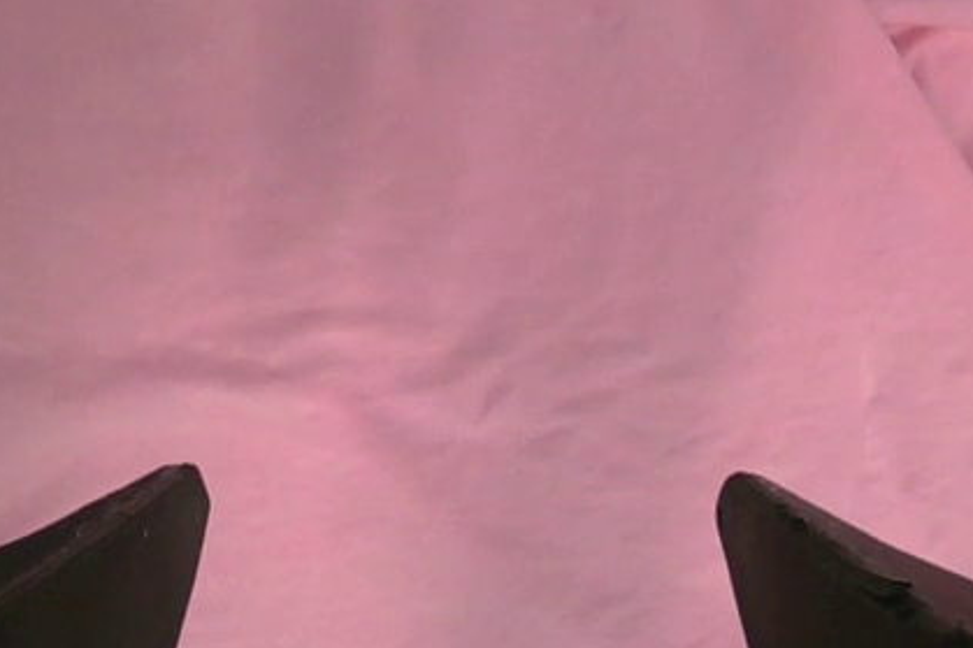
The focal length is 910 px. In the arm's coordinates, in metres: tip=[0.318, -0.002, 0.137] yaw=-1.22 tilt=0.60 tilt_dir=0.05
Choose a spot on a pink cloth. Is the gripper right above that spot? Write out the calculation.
Pink cloth: at (477, 184)
Spot straight below the gripper: (380, 320)
Offset right in the image ≈ 0.028 m
Offset up in the image ≈ 0.040 m
Image right, in the arm's axes = (cos(yaw), sin(yaw)) = (cos(-1.22), sin(-1.22)) = (0.344, -0.939)
Image up, in the arm's axes = (-sin(yaw), cos(yaw)) = (0.939, 0.344)
Move = offset right × image right + offset up × image up = 0.028 × (0.344, -0.939) + 0.040 × (0.939, 0.344) = (0.047, -0.013) m
Goal = tip + move = (0.318, -0.002) + (0.047, -0.013) = (0.365, -0.015) m
Length of the move = √(0.047² + (-0.013)²) = 0.049 m
Lined up (within 0.02 m)? 0.049 ≥ 0.02, so no
